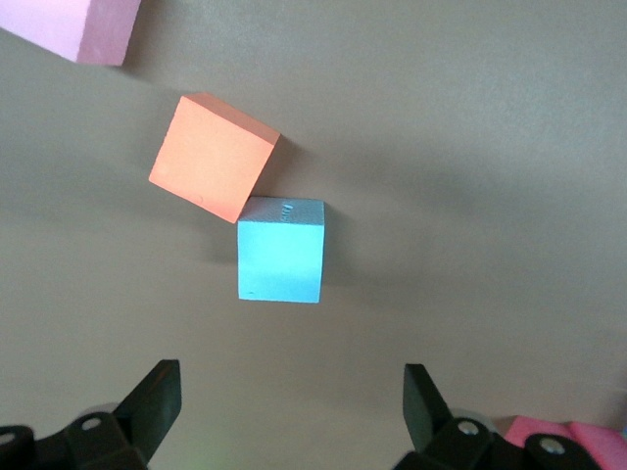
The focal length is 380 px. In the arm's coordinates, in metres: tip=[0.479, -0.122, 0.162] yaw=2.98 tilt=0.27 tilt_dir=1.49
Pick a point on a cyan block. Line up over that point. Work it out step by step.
Cyan block: pixel (279, 230)
Where the gripper would land: (298, 271)
Error right in the image ≈ -0.011 m
Error up in the image ≈ 0.032 m
Image right, in the arm's axes = (cos(yaw), sin(yaw)) = (cos(2.98), sin(2.98)) = (-0.987, 0.161)
Image up, in the arm's axes = (-sin(yaw), cos(yaw)) = (-0.161, -0.987)
Move = error right × image right + error up × image up = -0.011 × (-0.987, 0.161) + 0.032 × (-0.161, -0.987) = (0.006, -0.033) m
Target = tip + move = (0.479, -0.122) + (0.006, -0.033) = (0.485, -0.155) m
Length of the move = √(0.006² + (-0.033)²) = 0.034 m
Lined up already (within 0.02 m)? 0.034 ≥ 0.02, so no
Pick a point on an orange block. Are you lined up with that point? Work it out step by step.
Orange block: pixel (217, 149)
Where the gripper would land: (298, 271)
Error right in the image ≈ -0.048 m
Error up in the image ≈ 0.086 m
Image right, in the arm's axes = (cos(yaw), sin(yaw)) = (cos(2.98), sin(2.98)) = (-0.987, 0.161)
Image up, in the arm's axes = (-sin(yaw), cos(yaw)) = (-0.161, -0.987)
Move = error right × image right + error up × image up = -0.048 × (-0.987, 0.161) + 0.086 × (-0.161, -0.987) = (0.034, -0.093) m
Target = tip + move = (0.479, -0.122) + (0.034, -0.093) = (0.513, -0.215) m
Length of the move = √(0.034² + (-0.093)²) = 0.099 m
Lined up (within 0.02 m)? 0.099 ≥ 0.02, so no
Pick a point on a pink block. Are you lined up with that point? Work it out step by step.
Pink block: pixel (88, 31)
Where the gripper would land: (298, 271)
Error right in the image ≈ -0.114 m
Error up in the image ≈ 0.154 m
Image right, in the arm's axes = (cos(yaw), sin(yaw)) = (cos(2.98), sin(2.98)) = (-0.987, 0.161)
Image up, in the arm's axes = (-sin(yaw), cos(yaw)) = (-0.161, -0.987)
Move = error right × image right + error up × image up = -0.114 × (-0.987, 0.161) + 0.154 × (-0.161, -0.987) = (0.088, -0.170) m
Target = tip + move = (0.479, -0.122) + (0.088, -0.170) = (0.567, -0.292) m
Length of the move = √(0.088² + (-0.170)²) = 0.191 m
Lined up (within 0.02 m)? 0.191 ≥ 0.02, so no
